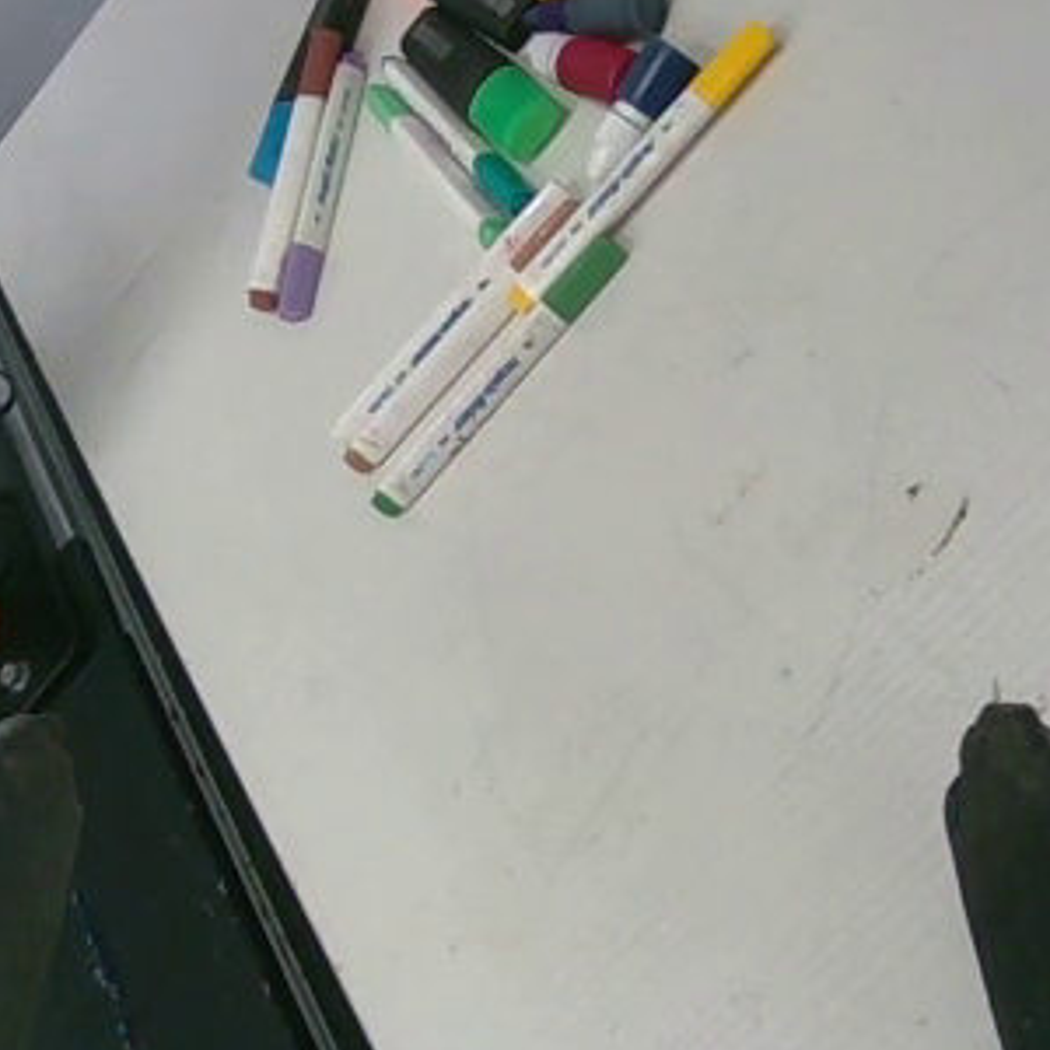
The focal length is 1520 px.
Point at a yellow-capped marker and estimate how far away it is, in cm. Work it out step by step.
Position in the image: (754, 43)
Opposite edges: (516, 306), (768, 29)
Apparent size = sqrt((768 - 516)**2 + (306 - 29)**2) = 374 px
Actual size ~ 12.1 cm
Distance from the camera = focal length * actual size / apparent size = 1520 * 12.1 / 374 = 49.2 cm
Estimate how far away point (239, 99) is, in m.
0.695
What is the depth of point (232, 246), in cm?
65.5
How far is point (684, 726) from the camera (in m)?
0.430
